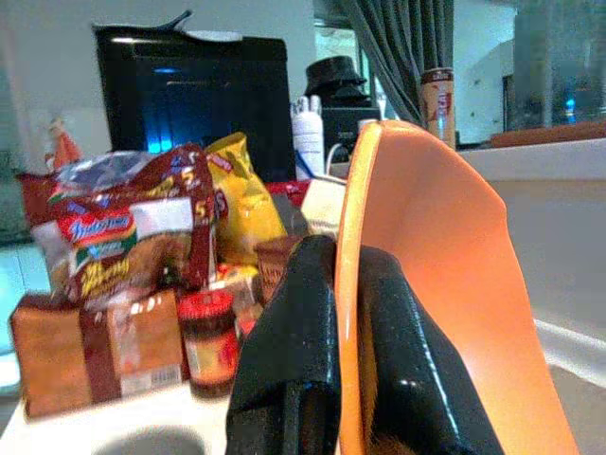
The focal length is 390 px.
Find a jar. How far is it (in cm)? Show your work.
Pixel: (206, 318)
Edge pixels: (204, 291), (214, 396)
Apparent size = √((214 - 204)² + (396 - 291)²) = 105 px
Real size ≈ 11.6 cm
Distance = focal length × real size / apparent size = 390 × 11.6 / 105 = 43.1 cm
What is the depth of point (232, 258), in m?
0.527
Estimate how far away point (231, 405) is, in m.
0.060
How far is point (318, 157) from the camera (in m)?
0.755
